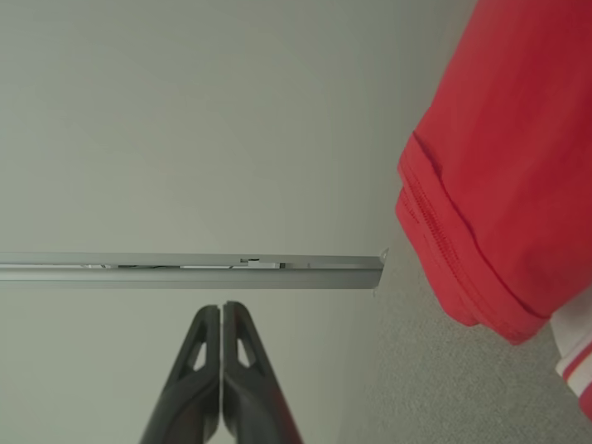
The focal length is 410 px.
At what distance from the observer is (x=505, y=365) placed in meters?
0.235

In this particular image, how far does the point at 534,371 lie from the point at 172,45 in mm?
557

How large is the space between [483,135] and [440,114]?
0.125ft

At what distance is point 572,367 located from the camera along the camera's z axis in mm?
180

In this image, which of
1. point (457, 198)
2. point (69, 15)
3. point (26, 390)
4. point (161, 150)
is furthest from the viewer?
point (26, 390)

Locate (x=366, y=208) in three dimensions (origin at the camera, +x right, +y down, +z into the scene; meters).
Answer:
(0.117, -0.022, 0.747)

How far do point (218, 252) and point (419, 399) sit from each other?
49.0cm

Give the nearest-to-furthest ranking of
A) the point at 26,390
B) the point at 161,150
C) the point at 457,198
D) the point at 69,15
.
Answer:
the point at 457,198, the point at 69,15, the point at 161,150, the point at 26,390

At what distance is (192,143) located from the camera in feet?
2.105

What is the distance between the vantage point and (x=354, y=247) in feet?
2.568

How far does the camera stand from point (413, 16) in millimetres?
613

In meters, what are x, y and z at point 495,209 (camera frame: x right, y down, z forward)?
(0.071, -0.004, 0.166)

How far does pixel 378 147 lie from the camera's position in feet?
2.282

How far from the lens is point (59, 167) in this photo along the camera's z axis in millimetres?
622

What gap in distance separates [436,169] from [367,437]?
33.3cm

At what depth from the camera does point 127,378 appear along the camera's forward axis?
853 mm

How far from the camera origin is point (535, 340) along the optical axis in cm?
21.8

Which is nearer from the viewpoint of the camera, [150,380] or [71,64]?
[71,64]

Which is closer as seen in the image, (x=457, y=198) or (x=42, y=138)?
(x=457, y=198)

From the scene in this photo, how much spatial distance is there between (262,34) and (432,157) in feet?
1.460

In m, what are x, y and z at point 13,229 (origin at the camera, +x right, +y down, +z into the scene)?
(-0.500, 0.008, 0.658)

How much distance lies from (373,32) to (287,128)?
0.544 feet

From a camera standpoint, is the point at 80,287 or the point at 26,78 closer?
the point at 26,78
